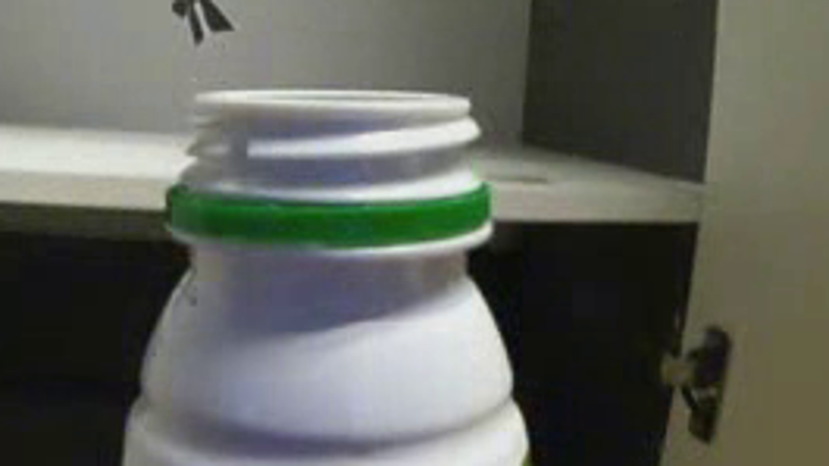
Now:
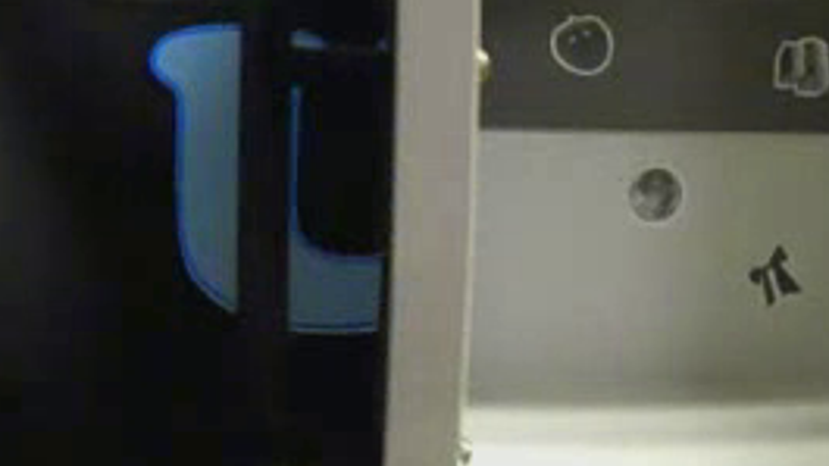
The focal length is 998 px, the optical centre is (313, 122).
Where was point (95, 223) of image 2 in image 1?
out of view
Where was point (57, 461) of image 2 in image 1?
out of view
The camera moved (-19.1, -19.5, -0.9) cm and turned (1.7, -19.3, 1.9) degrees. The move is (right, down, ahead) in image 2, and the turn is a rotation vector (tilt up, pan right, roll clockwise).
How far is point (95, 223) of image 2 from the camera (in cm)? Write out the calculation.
Match in image 1: out of view, so can't triangulate
Estimated depth ≈ 92.6 cm
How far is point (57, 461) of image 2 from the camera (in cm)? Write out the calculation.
Match in image 1: out of view, so can't triangulate
Estimated depth ≈ 93.1 cm
